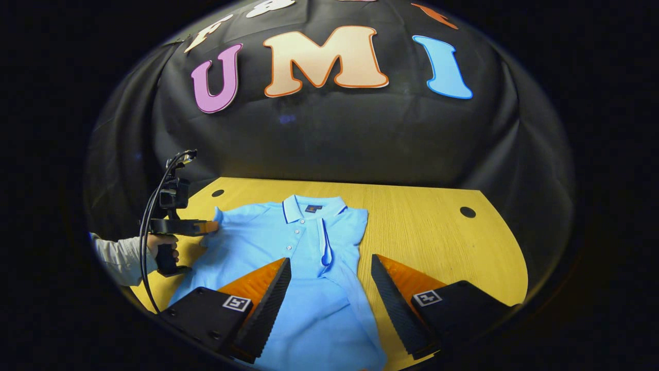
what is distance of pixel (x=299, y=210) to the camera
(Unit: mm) 413
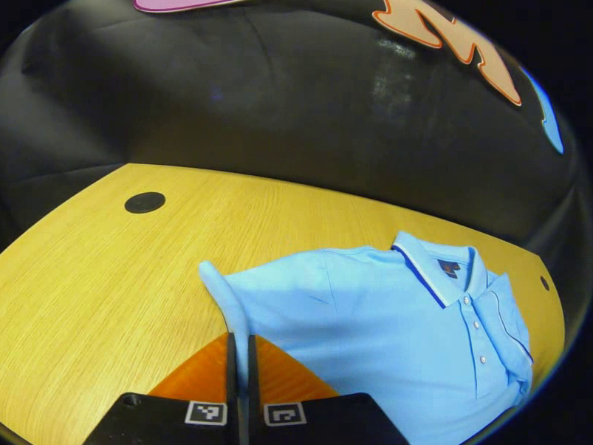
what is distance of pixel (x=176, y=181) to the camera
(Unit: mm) 287
